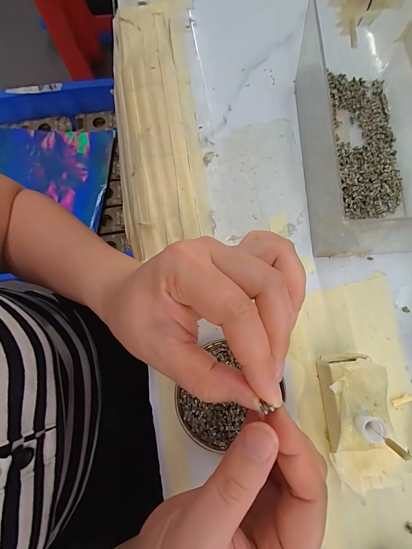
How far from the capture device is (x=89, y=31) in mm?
1206

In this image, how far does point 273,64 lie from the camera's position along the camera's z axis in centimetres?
26.9

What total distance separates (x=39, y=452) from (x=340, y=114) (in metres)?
0.363

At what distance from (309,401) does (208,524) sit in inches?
4.63

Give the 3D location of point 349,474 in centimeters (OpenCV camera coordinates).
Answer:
(8.9, 12.3, 14.4)

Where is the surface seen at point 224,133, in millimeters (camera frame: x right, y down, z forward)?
(23, -129, 260)

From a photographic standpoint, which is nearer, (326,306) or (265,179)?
(326,306)

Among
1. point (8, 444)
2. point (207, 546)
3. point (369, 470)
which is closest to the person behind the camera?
point (207, 546)

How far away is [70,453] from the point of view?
0.255 meters

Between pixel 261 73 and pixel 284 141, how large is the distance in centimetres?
7.6

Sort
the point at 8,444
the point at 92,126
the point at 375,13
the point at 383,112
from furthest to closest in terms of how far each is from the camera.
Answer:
the point at 92,126, the point at 383,112, the point at 375,13, the point at 8,444

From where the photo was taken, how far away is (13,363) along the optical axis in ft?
0.629

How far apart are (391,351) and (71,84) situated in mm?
697

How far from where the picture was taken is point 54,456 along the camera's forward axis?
0.207m

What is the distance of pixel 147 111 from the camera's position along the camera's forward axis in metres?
0.263

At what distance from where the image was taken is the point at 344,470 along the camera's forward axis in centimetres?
14.4

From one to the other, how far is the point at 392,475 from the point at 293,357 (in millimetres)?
94

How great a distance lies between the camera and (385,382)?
150mm

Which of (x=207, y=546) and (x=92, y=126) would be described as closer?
(x=207, y=546)

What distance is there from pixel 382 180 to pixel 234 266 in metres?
0.180

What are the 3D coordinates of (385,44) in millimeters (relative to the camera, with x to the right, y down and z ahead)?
(154, -193, 221)

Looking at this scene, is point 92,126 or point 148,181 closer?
point 148,181

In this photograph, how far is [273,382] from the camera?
0.110 metres
